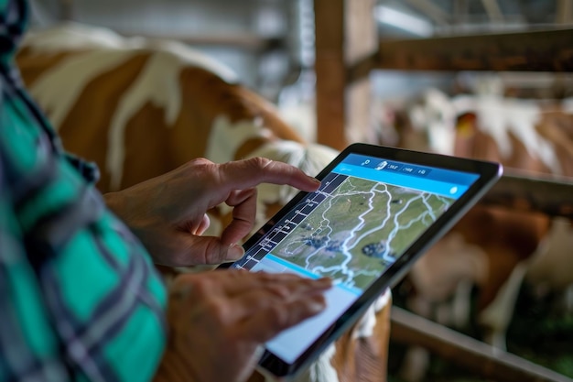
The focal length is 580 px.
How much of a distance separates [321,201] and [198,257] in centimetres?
11

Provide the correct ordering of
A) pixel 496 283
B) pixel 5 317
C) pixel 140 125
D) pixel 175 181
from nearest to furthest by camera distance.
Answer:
pixel 5 317 < pixel 175 181 < pixel 140 125 < pixel 496 283

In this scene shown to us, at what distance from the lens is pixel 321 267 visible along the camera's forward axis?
0.39m

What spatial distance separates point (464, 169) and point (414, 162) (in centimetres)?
4

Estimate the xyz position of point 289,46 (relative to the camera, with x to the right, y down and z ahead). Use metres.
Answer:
(0.02, -0.71, 2.86)

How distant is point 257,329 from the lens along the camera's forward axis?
0.94 feet

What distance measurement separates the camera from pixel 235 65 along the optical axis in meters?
3.73

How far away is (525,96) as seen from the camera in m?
4.22

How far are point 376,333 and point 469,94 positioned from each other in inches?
159

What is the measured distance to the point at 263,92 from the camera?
12.5 ft

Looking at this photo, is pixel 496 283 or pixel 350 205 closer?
pixel 350 205

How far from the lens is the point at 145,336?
0.88 ft

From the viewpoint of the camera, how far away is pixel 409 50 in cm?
104

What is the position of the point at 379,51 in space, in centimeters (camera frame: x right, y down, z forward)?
(18, -26, 111)

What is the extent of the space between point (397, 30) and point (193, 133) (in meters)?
4.99

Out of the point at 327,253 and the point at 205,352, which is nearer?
the point at 205,352

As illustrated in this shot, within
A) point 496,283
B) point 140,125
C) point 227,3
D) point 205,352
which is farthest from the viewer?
point 227,3

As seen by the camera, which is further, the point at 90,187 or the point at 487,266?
the point at 487,266

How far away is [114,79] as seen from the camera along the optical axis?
3.65 ft

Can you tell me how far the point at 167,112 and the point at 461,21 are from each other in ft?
12.2

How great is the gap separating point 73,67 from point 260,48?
175 centimetres

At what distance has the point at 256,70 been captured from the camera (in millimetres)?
3814

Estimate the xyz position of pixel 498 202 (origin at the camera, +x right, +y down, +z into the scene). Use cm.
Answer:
(36, 2, 100)
